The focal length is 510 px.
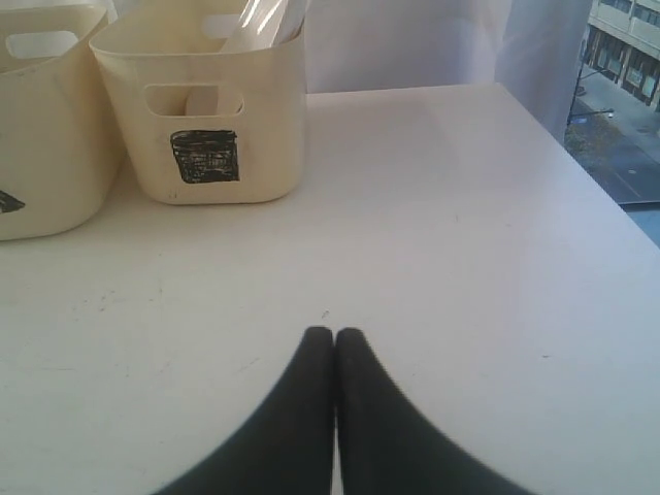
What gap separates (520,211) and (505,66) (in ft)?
1.118

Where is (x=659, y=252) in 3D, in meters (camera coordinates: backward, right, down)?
(-0.402, 0.259, 0.020)

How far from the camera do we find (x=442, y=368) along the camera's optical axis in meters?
0.322

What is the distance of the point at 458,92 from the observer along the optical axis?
0.715 meters

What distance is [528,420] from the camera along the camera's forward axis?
0.951 feet

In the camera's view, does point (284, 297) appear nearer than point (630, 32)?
Yes

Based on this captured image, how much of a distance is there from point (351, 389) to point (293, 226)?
0.376 meters

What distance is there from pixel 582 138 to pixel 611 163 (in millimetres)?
224

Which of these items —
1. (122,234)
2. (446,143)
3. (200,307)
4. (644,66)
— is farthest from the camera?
(644,66)

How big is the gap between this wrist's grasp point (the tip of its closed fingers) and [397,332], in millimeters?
238

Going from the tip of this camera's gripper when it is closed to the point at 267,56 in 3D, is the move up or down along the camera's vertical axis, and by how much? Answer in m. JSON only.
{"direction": "up", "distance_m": 0.163}

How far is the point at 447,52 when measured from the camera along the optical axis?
28.73 inches

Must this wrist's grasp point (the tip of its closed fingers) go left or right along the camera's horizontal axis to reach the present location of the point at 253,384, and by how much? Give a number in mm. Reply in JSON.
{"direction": "left", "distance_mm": 47}

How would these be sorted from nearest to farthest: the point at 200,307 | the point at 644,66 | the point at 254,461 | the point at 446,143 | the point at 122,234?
the point at 254,461
the point at 200,307
the point at 122,234
the point at 446,143
the point at 644,66

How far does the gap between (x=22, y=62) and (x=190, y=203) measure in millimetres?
270

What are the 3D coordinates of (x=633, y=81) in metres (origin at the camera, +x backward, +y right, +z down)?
(-2.384, 1.415, -0.669)

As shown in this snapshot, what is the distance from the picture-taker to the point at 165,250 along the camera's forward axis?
17.28 inches

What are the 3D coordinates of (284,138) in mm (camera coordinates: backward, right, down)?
(-453, -40, -78)

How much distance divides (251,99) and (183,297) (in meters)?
0.166

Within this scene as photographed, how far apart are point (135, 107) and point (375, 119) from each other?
330mm

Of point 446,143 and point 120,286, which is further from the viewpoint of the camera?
point 446,143

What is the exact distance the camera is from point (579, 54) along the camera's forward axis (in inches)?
27.52

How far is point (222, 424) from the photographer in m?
0.296

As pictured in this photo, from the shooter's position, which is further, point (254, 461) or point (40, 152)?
point (40, 152)

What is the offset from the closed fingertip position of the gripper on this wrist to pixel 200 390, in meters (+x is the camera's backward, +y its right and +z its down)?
(-0.196, -0.079, 0.070)

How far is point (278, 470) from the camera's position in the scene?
63mm

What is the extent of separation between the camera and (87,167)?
46.3cm
